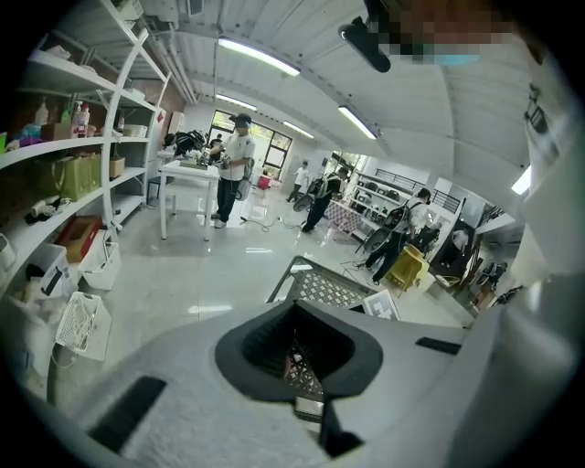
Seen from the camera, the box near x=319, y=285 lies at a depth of 618 millimetres.
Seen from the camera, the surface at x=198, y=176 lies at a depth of 1162 millimetres.
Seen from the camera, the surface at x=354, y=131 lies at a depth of 3325 millimetres.
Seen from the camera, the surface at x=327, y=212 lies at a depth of 3294 millimetres.
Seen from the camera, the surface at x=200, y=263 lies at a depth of 1219 millimetres.
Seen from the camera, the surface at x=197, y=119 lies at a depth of 3487 millimetres.
